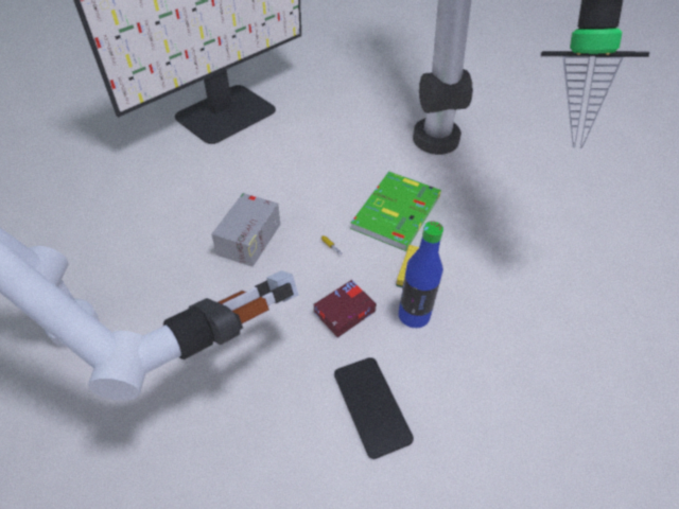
measured depth of the monitor seen at (187,53) ... 115.4 centimeters
the box seen at (344,308) distance from viewpoint ... 91.6 centimeters
point (338,252) vs point (468,124) nearer camera ... Point (338,252)
